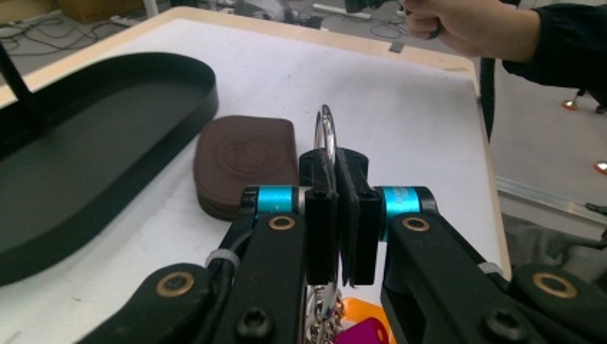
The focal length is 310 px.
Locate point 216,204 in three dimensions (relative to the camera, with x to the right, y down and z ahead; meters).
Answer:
(-0.063, 0.023, 0.224)

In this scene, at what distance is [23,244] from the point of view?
185 millimetres

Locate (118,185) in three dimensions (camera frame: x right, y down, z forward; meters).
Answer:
(-0.138, 0.010, 0.229)

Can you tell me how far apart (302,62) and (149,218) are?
0.308m

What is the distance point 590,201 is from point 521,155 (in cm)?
29.6

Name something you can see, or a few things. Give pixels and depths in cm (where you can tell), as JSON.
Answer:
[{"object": "tags", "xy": [361, 330]}, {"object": "key ring", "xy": [325, 136]}, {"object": "black oval tray", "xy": [208, 89]}, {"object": "brown pouch", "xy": [246, 168], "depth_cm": 24.5}]

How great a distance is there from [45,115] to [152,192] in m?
0.160

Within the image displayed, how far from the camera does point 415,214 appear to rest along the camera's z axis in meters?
0.078

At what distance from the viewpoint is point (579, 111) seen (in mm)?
1688

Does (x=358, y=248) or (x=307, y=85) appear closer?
(x=358, y=248)

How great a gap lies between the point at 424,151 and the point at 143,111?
0.303 metres

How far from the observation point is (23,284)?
0.197 metres

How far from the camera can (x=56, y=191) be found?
0.252 m

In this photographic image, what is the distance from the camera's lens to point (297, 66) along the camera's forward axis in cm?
43.6

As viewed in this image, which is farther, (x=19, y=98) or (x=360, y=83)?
(x=360, y=83)

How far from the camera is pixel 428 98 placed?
39.7 centimetres

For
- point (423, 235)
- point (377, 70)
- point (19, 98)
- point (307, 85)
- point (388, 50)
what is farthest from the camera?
point (388, 50)

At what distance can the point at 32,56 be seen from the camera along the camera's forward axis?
170.8cm
